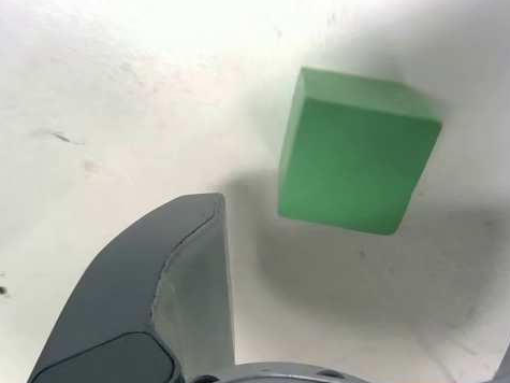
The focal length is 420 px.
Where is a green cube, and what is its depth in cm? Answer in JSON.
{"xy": [362, 135], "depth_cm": 11.9}
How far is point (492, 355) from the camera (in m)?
0.21
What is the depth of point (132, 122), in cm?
17.0
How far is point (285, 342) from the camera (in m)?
0.23
